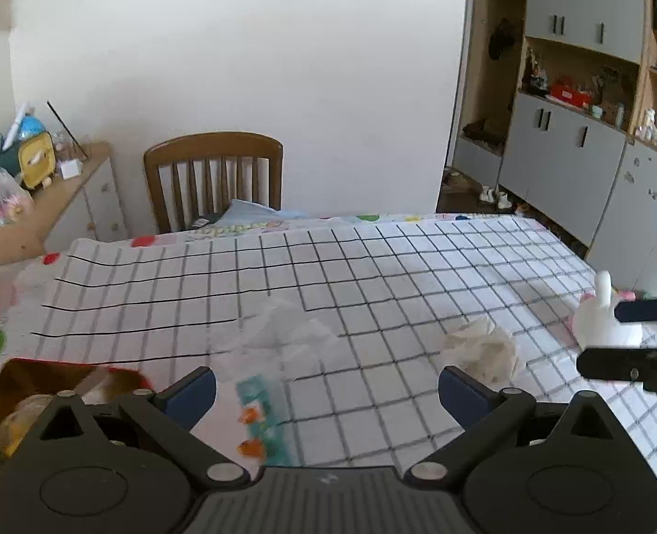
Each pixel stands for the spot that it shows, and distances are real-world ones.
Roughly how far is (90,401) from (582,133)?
246.6 centimetres

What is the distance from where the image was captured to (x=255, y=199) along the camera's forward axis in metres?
1.092

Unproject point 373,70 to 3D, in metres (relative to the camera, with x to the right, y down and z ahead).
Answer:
(0.156, -0.684, 1.069)

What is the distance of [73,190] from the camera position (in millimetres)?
660

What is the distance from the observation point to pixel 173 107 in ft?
3.101

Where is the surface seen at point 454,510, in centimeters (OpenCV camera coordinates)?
(2.1, 3.9, 4.4)

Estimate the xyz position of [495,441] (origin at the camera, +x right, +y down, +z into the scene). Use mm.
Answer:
(37, 38, 64)

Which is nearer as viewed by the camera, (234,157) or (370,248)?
(370,248)

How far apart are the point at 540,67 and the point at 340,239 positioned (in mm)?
2582

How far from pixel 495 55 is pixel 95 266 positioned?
3221mm

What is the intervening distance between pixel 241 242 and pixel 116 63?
2.758 ft

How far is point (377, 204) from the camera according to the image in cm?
138.7

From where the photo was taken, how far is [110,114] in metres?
0.876

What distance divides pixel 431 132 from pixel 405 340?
3.729ft

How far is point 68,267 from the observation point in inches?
15.88

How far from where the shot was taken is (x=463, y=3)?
0.972m

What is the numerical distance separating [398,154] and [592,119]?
144.6 cm

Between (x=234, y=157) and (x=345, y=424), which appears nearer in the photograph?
(x=345, y=424)

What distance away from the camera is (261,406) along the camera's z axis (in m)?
0.273

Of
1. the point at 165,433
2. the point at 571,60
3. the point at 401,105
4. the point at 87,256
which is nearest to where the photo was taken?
the point at 165,433

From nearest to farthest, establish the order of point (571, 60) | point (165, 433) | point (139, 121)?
point (165, 433), point (139, 121), point (571, 60)

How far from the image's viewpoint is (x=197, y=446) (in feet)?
0.214

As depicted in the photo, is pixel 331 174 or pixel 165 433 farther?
pixel 331 174
